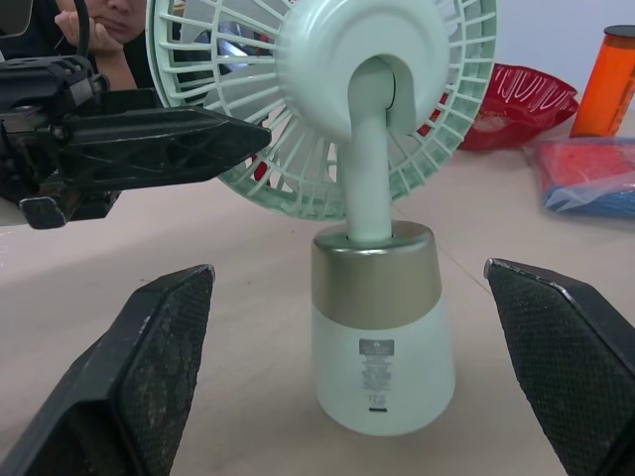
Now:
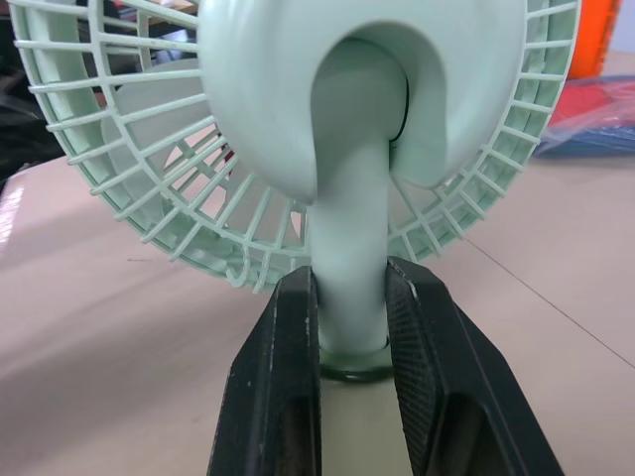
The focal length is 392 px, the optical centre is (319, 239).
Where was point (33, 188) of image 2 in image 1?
hidden
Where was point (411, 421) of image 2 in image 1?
on the gripper
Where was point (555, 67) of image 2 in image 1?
moved
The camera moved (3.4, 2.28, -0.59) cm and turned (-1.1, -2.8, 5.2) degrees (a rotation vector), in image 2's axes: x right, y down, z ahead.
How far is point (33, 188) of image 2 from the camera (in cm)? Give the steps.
Same point in image 1: hidden, so can't triangulate
Depth by eye ≈ 53.8 cm
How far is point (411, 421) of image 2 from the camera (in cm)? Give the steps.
Same point in image 1: it moves with the camera, so can't triangulate
Depth by eye ≈ 7.2 cm
